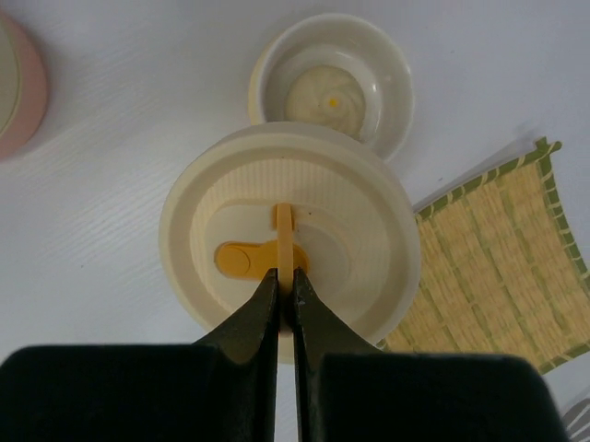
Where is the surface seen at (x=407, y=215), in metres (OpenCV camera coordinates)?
(0.045, -0.003, 0.144)

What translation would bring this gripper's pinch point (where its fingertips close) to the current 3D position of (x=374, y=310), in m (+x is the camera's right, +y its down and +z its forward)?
(0.039, 0.018, 0.010)

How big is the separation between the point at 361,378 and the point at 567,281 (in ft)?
1.323

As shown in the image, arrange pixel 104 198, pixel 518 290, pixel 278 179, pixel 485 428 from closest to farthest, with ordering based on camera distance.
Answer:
pixel 485 428 < pixel 278 179 < pixel 104 198 < pixel 518 290

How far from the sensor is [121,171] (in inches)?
10.78

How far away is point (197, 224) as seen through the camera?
153 millimetres

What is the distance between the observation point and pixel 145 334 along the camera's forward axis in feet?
0.965

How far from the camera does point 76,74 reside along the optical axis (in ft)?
0.851

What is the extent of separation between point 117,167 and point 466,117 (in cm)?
29.0

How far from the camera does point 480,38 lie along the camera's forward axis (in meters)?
0.302

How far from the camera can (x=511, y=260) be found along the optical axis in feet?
1.087

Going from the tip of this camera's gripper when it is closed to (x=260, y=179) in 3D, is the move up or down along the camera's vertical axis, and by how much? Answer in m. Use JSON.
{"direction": "up", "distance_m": 0.038}

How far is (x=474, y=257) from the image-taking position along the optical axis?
32.5 centimetres

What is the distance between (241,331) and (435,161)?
276 millimetres

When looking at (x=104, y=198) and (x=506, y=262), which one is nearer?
(x=104, y=198)

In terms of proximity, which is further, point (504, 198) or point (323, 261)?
point (504, 198)

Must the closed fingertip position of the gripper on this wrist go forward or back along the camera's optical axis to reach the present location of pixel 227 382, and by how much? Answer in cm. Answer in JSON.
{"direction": "back", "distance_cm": 11.2}

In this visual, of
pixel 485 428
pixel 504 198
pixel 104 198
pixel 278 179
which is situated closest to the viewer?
pixel 485 428

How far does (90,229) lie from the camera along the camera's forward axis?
0.906 feet

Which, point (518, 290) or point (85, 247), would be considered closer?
point (85, 247)

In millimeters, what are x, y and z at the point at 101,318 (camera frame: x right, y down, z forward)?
(-155, 76, 287)

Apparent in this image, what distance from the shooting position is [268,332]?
82mm

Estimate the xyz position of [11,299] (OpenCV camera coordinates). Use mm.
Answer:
(-218, 58, 275)

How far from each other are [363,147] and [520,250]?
0.268m

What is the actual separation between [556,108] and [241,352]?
1.233 feet

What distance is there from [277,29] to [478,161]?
0.204 m

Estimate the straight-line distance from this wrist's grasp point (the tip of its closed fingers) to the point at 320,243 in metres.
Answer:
0.019
